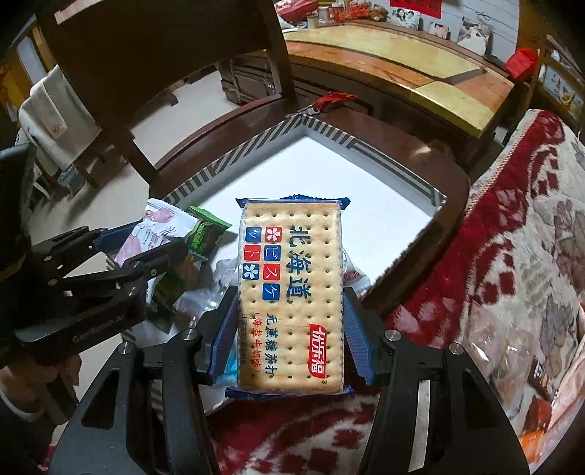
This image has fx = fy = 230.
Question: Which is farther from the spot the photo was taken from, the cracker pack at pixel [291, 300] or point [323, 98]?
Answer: It would be point [323, 98].

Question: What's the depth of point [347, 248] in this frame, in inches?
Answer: Point [347, 248] sits about 8.2 in away.

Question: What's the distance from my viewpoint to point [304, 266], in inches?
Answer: Looks like 4.5 in.

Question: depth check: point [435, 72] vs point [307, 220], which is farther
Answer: Point [435, 72] sits farther back.

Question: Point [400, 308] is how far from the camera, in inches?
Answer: It's 7.4 in away.

